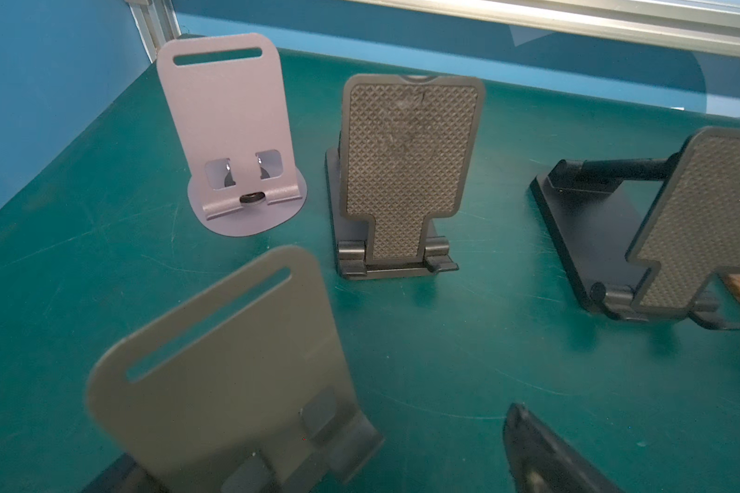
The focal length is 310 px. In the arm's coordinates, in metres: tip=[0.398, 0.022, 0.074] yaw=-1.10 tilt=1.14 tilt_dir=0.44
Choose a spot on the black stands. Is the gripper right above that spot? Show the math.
Black stands: pixel (411, 161)
Where the gripper would land: (331, 457)
Offset right in the image ≈ 0.034 m
Offset up in the image ≈ 0.109 m
Image right, in the arm's axes = (cos(yaw), sin(yaw)) = (cos(-1.10), sin(-1.10)) = (0.454, -0.891)
Image up, in the arm's axes = (-sin(yaw), cos(yaw)) = (0.891, 0.454)
Move = offset right × image right + offset up × image up = 0.034 × (0.454, -0.891) + 0.109 × (0.891, 0.454) = (0.113, 0.019) m
New position = tip + move = (0.398, 0.022) + (0.113, 0.019) = (0.511, 0.041) m
Distance to move = √(0.113² + 0.019²) = 0.115 m
Lined up (within 0.02 m)? 0.115 ≥ 0.02, so no
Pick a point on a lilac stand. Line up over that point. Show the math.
Lilac stand: pixel (227, 127)
Where the gripper would land: (331, 457)
Offset right in the image ≈ -0.062 m
Offset up in the image ≈ 0.131 m
Image right, in the arm's axes = (cos(yaw), sin(yaw)) = (cos(-1.10), sin(-1.10)) = (0.454, -0.891)
Image up, in the arm's axes = (-sin(yaw), cos(yaw)) = (0.891, 0.454)
Move = offset right × image right + offset up × image up = -0.062 × (0.454, -0.891) + 0.131 × (0.891, 0.454) = (0.089, 0.115) m
New position = tip + move = (0.398, 0.022) + (0.089, 0.115) = (0.487, 0.137) m
Distance to move = √(0.089² + 0.115²) = 0.145 m
Already lined up (within 0.02 m)? 0.145 ≥ 0.02, so no
